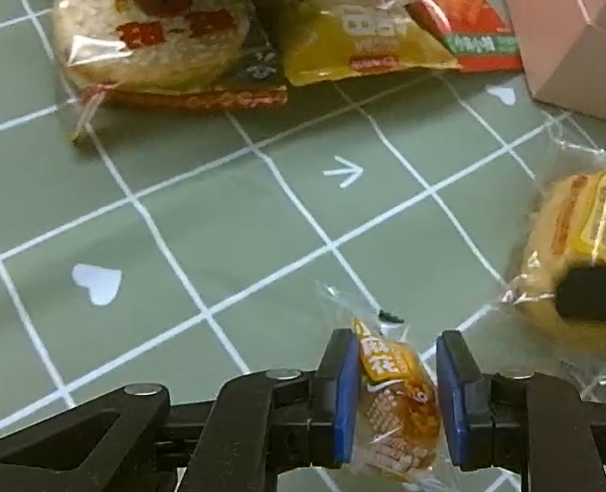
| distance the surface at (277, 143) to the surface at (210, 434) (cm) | 17.0 |
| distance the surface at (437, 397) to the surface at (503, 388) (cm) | 2.9 |
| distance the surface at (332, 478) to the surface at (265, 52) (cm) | 15.5 |
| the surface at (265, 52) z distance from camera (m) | 0.239 |
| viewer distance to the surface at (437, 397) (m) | 0.133 |
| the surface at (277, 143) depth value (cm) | 24.3 |
